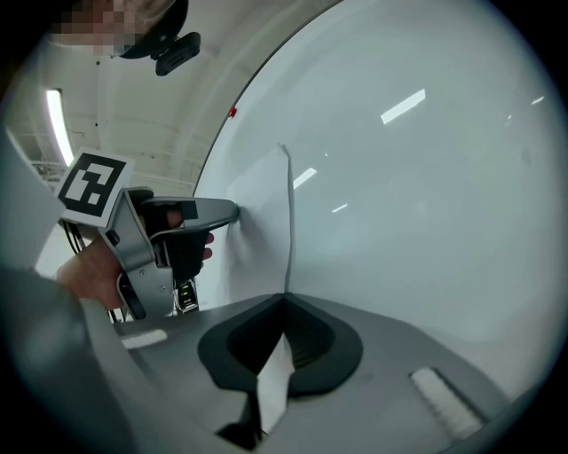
Query: How far into the scene is the surface at [376, 132], counting from the camera?
Result: about 6.2 cm
Query: How far into the scene is the surface at [240, 291], counting from the camera?
Result: about 16.5 cm
Query: How far into the scene is the surface at [356, 191], counting from the camera?
Result: about 7.2 cm
Query: How far into the scene is the surface at [372, 310], counting from the camera?
Result: about 6.0 cm
Query: How far into the scene is the surface at [372, 230], counting from the camera?
Result: about 6.5 cm
